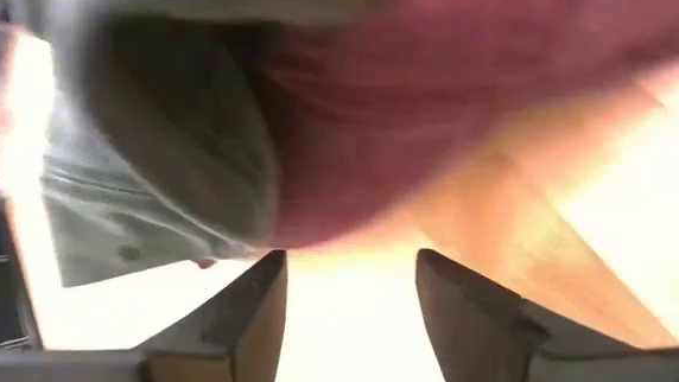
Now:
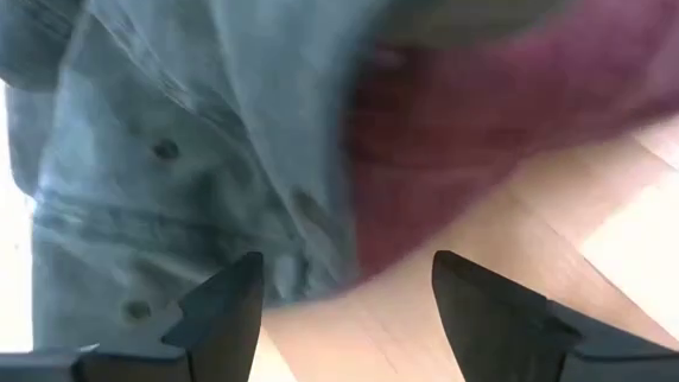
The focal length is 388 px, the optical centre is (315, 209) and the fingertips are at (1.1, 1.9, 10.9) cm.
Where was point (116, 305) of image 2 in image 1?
[112, 249]
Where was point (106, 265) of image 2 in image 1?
[97, 217]
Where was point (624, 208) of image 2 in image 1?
[615, 165]
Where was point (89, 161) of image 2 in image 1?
[68, 127]
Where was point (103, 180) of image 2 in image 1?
[80, 145]
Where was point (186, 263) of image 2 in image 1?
[162, 217]
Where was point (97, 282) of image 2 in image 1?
[93, 231]
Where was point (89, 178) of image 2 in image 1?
[69, 143]
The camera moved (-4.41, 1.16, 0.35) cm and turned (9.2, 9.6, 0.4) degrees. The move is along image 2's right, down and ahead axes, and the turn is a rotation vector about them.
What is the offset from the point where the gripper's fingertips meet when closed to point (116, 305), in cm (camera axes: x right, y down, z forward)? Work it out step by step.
In image 1: (112, 249)
Lens distortion: small
Without the rotation = (112, 249) rotated by (-9.2, -9.6, -0.4) degrees = (12, 324)
Shift in x = 12 − 116 = -104 px
Pixels from centre = 12 − 315 = -303 px
Depth = (focal length × move right − pixels from centre × move ahead) / shift = (388 × (-4.41) − (-303) × 0.35) / (-104) = (-1711.08 − (-106.05)) / (-104) = -1605.03 / (-104) = 15.4 cm
Right of the camera = (x − centre x) × depth / focal length = (116 − 315) × 15.4 / 388 = -7.9 cm
Down from the camera = (y − centre y) × depth / focal length = (305 − 209) × 15.4 / 388 = 3.8 cm
Offset = (right, down, depth) − fingertips = (-7.9, 3.8, 15.4) − (1.1, 1.9, 10.9) = (-9.0, 1.9, 4.5) cm
Is that point where the fingertips would close? no
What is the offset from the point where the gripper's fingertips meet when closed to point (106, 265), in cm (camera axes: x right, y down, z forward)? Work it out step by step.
In image 1: (97, 217)
Lens distortion: small
Without the rotation = (97, 217) rotated by (-9.2, -9.6, -0.4) degrees = (-3, 287)
Shift in x = -3 − 106 = -109 px
Pixels from centre = -3 − 315 = -318 px
Depth = (focal length × move right − pixels from centre × move ahead) / shift = (388 × (-4.41) − (-318) × 0.35) / (-109) = (-1711.08 − (-111.3)) / (-109) = -1599.78 / (-109) = 14.7 cm
Right of the camera = (x − centre x) × depth / focal length = (106 − 315) × 14.7 / 388 = -7.9 cm
Down from the camera = (y − centre y) × depth / focal length = (265 − 209) × 14.7 / 388 = 2.1 cm
Offset = (right, down, depth) − fingertips = (-7.9, 2.1, 14.7) − (1.1, 1.9, 10.9) = (-9.0, 0.2, 3.8) cm
Is that point where the fingertips would close? no
